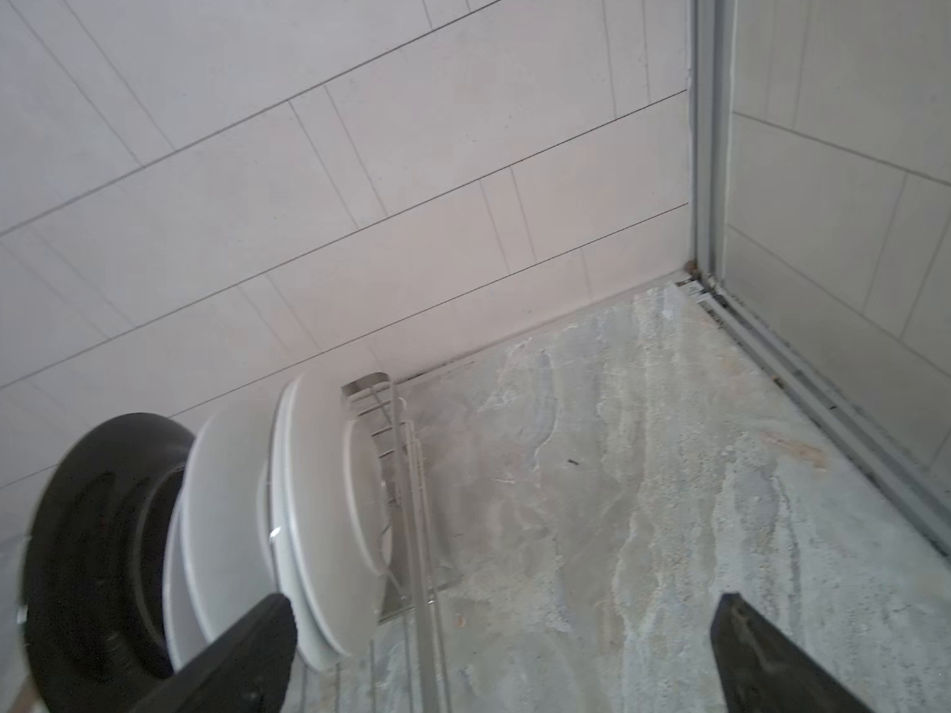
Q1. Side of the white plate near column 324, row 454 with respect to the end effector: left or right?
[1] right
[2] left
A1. 2

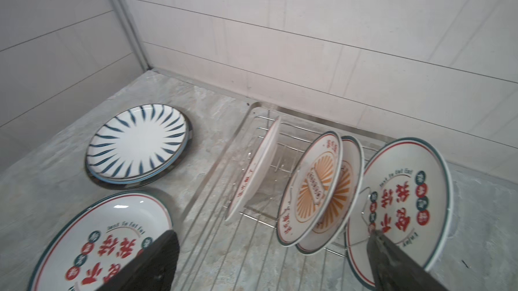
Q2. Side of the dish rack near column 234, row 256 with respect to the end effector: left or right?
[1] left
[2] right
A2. 1

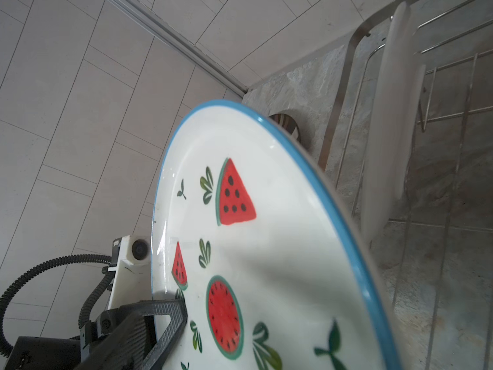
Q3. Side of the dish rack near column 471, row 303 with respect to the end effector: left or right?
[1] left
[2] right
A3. 2

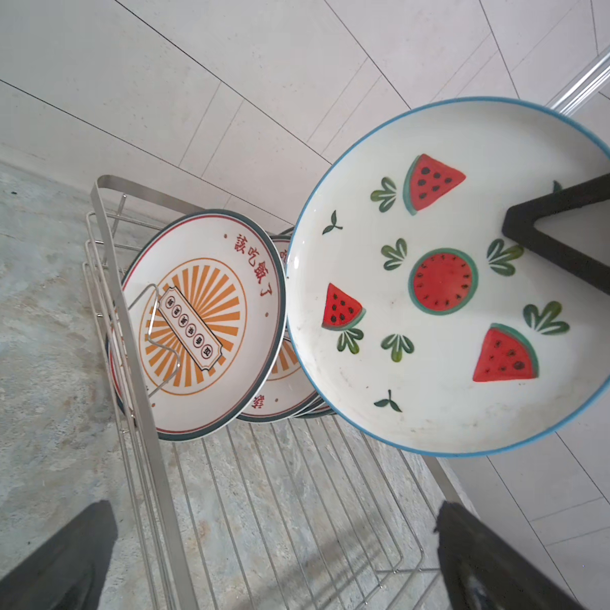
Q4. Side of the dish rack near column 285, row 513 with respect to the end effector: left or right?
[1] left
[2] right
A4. 2

